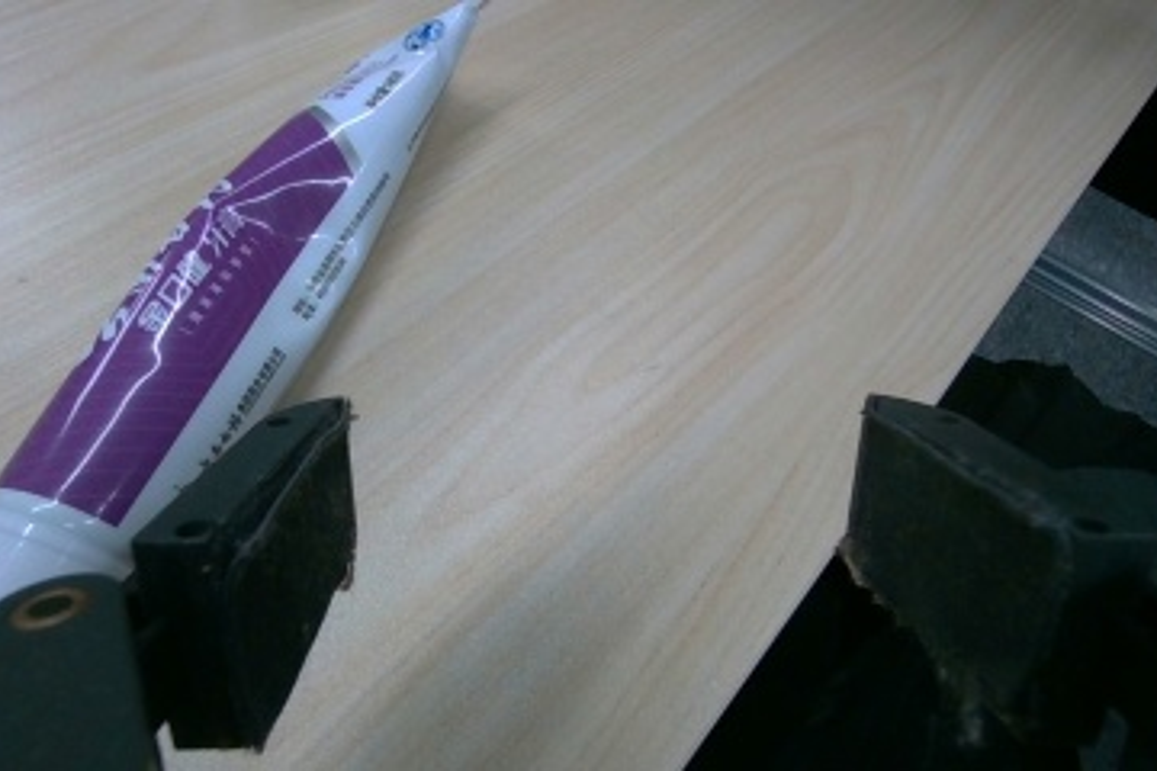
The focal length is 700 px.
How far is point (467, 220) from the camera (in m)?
0.196
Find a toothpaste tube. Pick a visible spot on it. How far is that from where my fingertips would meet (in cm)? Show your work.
Where the fingertips would meet: pixel (609, 432), depth ≈ 11.4 cm
Toothpaste tube: pixel (210, 332), depth ≈ 13.9 cm
Forward = object depth − fingertip depth = 13.9 − 11.4 = 2.5 cm
Right of the fingertips ≈ -7.8 cm
Down from the fingertips ≈ -1.8 cm
Total distance = √(forward² + right² + down²) = √(2.5² + (-7.8)² + (-1.8)²) = 8.4 cm
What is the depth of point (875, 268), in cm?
20.3
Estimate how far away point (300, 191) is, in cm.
16.2
